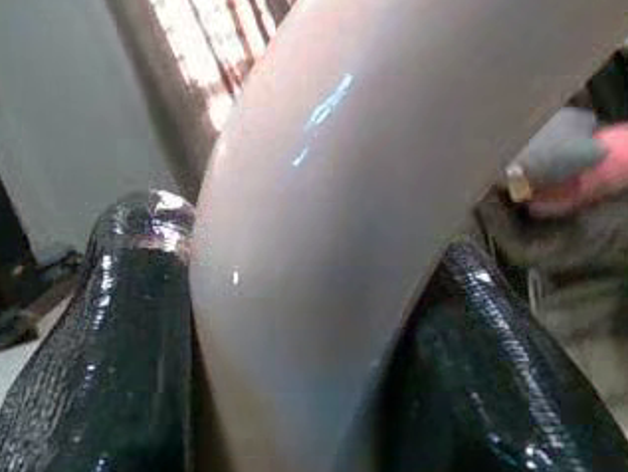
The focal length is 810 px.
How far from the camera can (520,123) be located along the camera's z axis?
67 mm

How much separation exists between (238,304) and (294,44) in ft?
0.073

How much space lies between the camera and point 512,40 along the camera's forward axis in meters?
0.062

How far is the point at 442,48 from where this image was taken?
0.062 metres

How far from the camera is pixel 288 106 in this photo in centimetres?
6.5

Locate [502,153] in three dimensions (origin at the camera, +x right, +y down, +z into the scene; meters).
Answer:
(0.015, -0.007, 0.068)

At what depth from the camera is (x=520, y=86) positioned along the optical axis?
0.064 m

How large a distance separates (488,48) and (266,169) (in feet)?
0.064

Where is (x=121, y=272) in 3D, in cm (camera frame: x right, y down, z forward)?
(-1.8, 0.3, 7.4)

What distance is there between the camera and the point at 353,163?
63 mm

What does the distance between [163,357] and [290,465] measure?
0.64 inches

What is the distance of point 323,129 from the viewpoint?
63 mm

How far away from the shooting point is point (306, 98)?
0.210ft

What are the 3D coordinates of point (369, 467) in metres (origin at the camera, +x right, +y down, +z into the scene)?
(0.005, 0.021, 0.075)

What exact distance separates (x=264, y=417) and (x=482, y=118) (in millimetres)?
31

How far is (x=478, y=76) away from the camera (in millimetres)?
63
